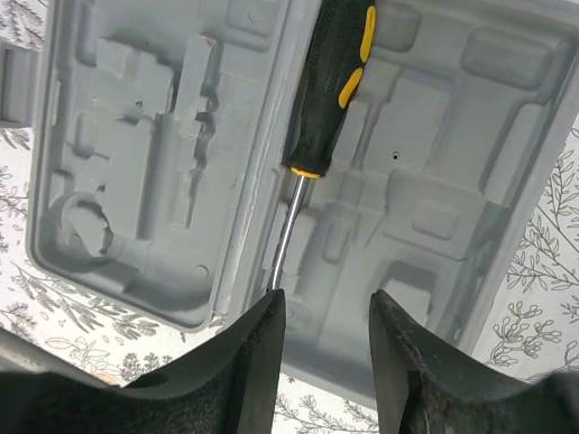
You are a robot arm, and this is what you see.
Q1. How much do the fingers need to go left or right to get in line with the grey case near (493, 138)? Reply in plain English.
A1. The lateral move that lines the hand up with the grey case near (493, 138) is 75 mm to the right.

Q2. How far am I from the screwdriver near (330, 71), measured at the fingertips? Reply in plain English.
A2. The screwdriver near (330, 71) sits 102 mm from the gripper's fingertips.

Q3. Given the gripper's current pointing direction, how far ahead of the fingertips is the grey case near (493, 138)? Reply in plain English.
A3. Ignoring sideways offset, the grey case near (493, 138) is ahead of the fingertips along the gripper's axis by 83 mm.

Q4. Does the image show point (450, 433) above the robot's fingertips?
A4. No.

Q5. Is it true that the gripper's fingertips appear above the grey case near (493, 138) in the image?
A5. No.

